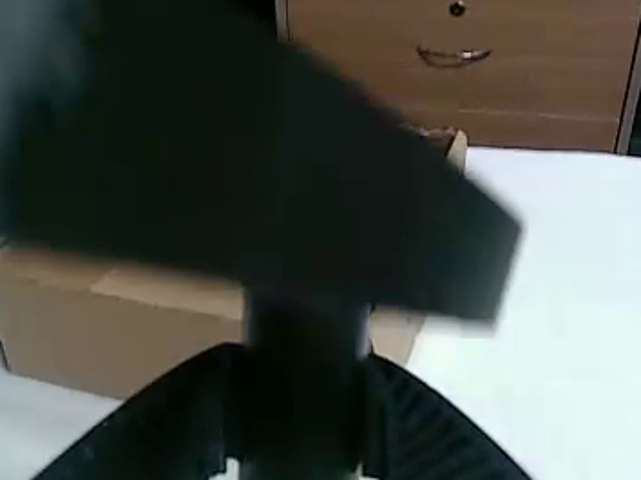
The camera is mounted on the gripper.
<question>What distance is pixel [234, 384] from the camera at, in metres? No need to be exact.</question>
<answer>0.13 metres</answer>
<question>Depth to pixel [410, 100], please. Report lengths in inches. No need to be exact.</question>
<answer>48 inches</answer>
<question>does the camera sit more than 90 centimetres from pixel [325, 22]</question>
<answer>yes</answer>
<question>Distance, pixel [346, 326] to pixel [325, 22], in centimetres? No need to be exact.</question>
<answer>112 centimetres</answer>
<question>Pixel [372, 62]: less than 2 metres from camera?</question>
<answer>yes</answer>
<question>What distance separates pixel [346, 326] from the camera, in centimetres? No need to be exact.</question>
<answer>12 centimetres</answer>
